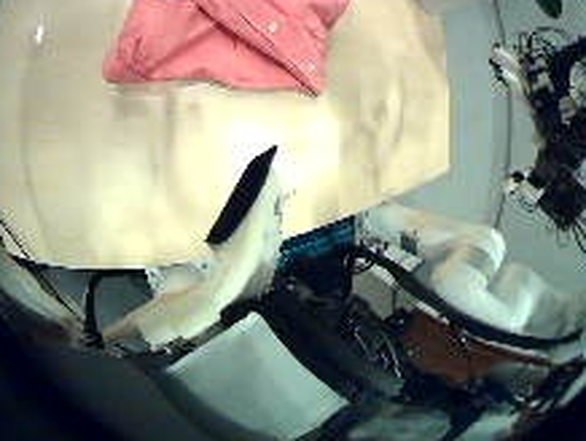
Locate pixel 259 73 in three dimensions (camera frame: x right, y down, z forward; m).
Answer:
(-0.053, -0.190, 0.225)

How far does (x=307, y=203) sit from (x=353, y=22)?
1.200 feet

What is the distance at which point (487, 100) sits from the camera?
0.58 m

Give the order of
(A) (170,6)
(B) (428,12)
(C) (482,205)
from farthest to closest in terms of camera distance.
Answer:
(C) (482,205)
(B) (428,12)
(A) (170,6)

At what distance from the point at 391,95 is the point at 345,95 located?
13.8 cm

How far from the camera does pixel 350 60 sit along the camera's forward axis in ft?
0.93

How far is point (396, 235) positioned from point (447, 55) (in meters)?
1.02

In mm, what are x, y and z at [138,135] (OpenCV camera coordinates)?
(-209, -86, 221)

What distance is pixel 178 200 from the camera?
0.926 ft

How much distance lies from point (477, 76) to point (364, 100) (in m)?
0.87

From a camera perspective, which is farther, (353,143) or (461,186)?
(461,186)

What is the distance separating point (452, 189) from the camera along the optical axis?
0.97m

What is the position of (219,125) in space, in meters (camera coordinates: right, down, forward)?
(-0.107, -0.123, 0.256)

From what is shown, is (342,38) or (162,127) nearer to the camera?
(162,127)

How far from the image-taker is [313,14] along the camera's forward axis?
0.575 feet

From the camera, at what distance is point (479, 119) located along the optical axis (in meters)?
0.67

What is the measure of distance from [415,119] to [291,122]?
353 mm

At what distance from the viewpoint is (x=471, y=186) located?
0.86 m

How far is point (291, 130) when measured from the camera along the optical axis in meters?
0.30

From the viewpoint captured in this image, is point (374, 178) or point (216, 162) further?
point (374, 178)

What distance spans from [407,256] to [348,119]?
3.728 ft

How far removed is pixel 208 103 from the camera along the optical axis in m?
0.24

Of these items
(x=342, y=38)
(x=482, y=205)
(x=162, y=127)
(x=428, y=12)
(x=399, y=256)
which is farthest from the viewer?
(x=399, y=256)
